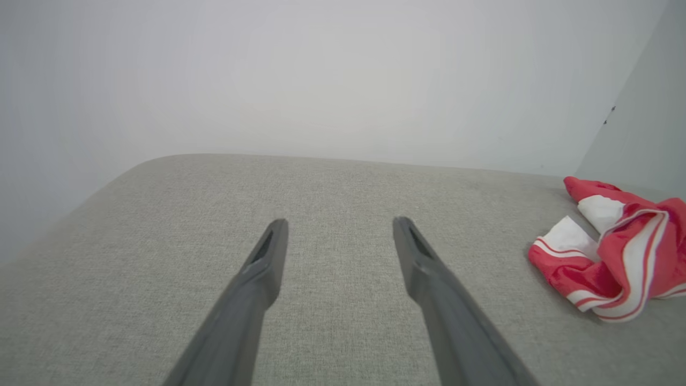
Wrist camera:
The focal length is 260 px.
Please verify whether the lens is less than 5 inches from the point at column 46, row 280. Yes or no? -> no
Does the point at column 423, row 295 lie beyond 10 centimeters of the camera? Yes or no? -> no
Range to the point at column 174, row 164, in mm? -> 443 millimeters
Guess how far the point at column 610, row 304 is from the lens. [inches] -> 8.1 inches
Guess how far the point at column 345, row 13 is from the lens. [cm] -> 51.8 centimeters
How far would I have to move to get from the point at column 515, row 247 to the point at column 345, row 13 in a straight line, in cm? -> 50.3 centimeters
